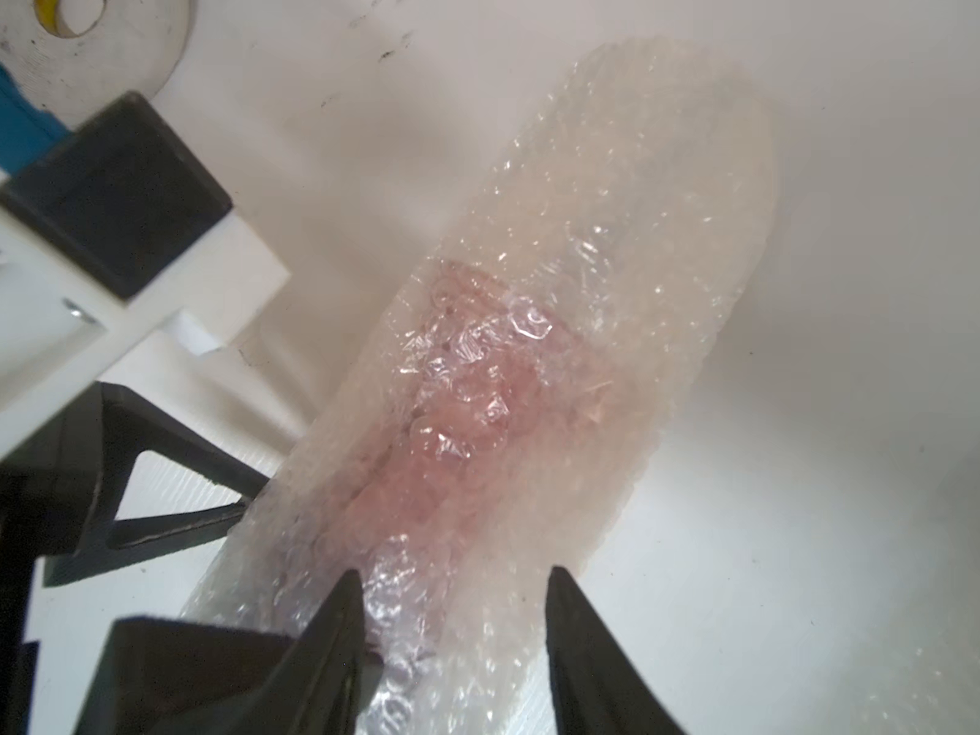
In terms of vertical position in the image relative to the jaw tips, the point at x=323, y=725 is further down.
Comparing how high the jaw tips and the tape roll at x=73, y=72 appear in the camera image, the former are lower.
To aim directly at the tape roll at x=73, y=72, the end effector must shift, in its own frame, up.
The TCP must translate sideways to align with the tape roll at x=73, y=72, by 8 inches left.
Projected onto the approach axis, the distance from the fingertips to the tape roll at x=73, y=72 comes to 8 inches.
